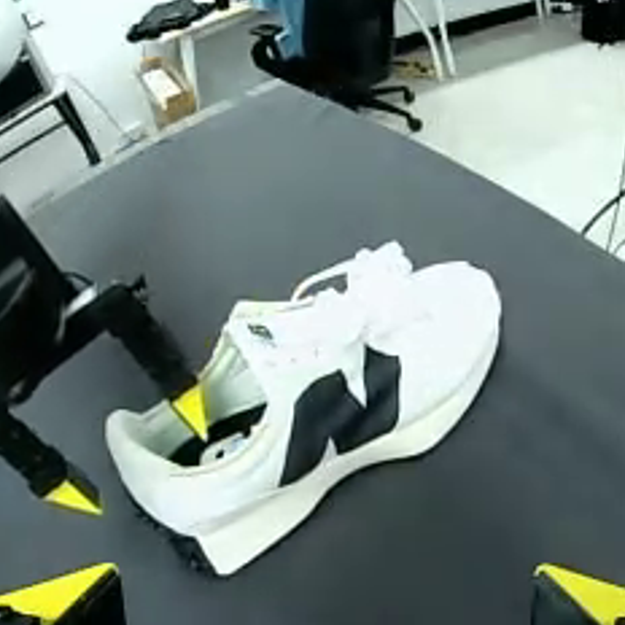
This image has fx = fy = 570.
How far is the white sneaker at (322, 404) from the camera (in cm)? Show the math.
Real size: about 12.6 cm
Edge pixels: (258, 301), (362, 468)
Size in pixels = sqrt((362 - 258)^2 + (468 - 301)^2) = 197 px
Distance from the camera = focal length * real size / size in pixels = 570 * 12.6 / 197 = 36.5 cm
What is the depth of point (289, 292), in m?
0.55
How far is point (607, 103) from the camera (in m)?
2.30
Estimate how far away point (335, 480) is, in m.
0.37
